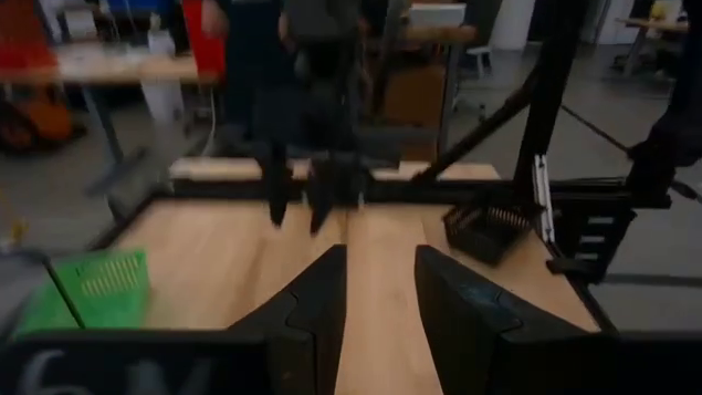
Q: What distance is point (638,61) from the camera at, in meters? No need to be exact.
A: 4.78 m
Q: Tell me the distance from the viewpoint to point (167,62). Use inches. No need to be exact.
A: 98 in
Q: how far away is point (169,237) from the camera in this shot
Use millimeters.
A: 621 mm
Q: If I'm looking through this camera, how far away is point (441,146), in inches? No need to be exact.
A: 99 in
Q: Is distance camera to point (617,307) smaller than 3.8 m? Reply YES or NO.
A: YES
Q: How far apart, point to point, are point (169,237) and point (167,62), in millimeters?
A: 2324 mm
